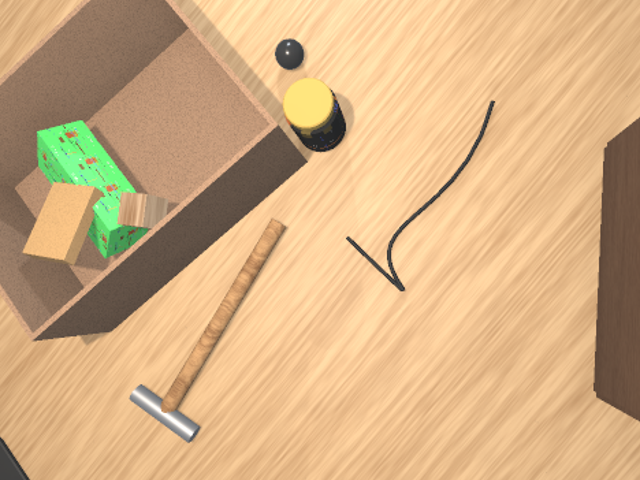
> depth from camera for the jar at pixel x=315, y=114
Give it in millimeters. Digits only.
660
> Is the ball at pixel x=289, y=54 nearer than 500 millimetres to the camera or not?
No.
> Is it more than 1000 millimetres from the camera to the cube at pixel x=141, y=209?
No.
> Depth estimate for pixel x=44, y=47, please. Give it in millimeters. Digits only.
677
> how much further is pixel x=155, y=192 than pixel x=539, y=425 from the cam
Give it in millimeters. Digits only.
131
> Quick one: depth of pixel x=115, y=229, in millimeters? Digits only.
708
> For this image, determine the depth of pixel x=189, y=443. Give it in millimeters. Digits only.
758
